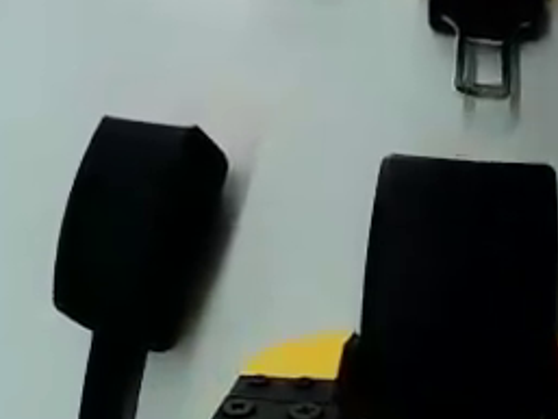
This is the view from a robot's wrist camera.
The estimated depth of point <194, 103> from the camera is 19.5 cm.
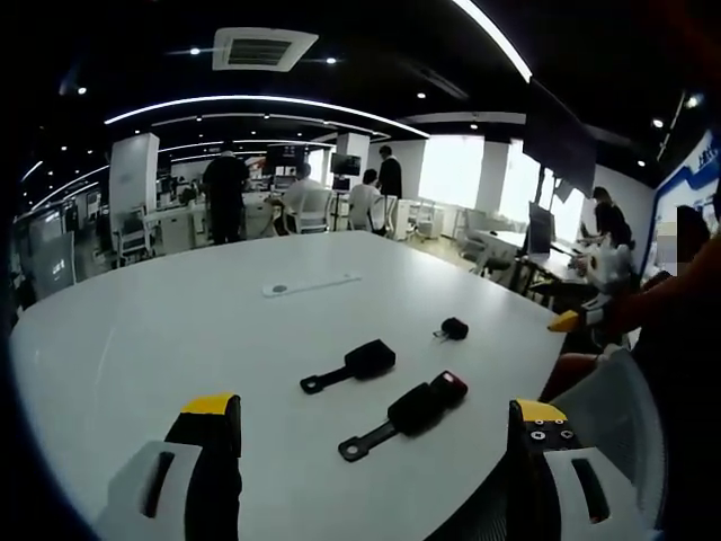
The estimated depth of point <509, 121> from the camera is 282.3 cm.
